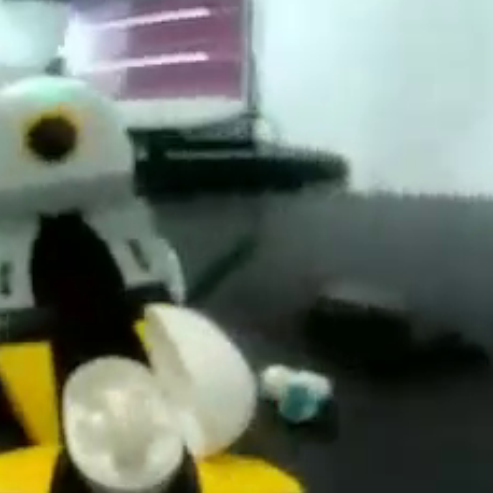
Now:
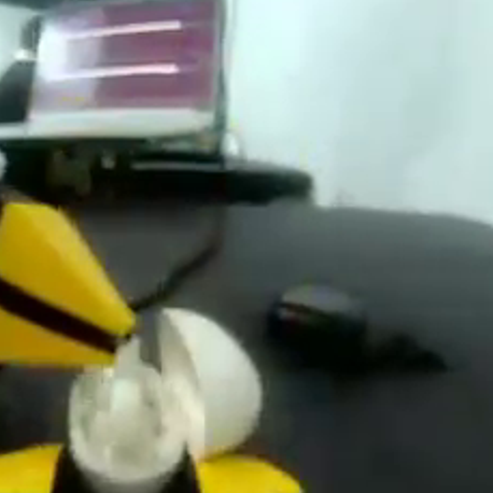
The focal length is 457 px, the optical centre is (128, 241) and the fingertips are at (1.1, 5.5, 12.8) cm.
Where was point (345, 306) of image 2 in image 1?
[386, 299]
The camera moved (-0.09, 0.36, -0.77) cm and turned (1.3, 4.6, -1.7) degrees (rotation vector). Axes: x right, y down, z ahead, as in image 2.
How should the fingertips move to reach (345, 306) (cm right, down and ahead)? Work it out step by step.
Match in image 1: (386, 299)
Lens distortion: too large to triangulate
Depth: about 22.3 cm
Right of the camera: about 11.6 cm
Down from the camera: about 3.5 cm
Offset = (right, down, depth) - fingertips = (11.6, 3.5, 22.3) - (1.1, 5.5, 12.8) = (10.5, -2.0, 9.5) cm
If I closed now, would that point be between the fingertips? no
